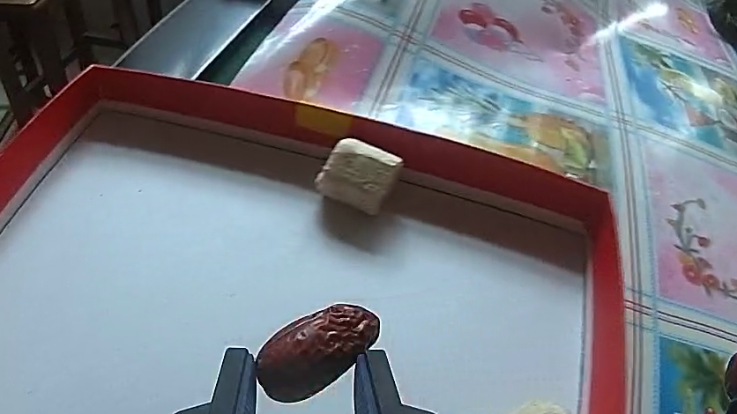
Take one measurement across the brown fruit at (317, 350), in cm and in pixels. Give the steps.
Real size ≈ 1.6 cm
Edge pixels: (298, 318), (335, 379)
Size in pixels = √((335 − 298)² + (379 − 318)²) = 71 px
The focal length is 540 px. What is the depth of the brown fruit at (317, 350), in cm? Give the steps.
Distance = focal length × real size / size in pixels = 540 × 1.6 / 71 = 12.2 cm
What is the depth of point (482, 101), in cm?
30.0
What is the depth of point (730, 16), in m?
0.393
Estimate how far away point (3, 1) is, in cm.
101.9
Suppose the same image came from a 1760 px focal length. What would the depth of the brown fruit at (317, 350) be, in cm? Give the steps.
Distance = focal length × real size / size in pixels = 1760 × 1.6 / 71 = 39.7 cm
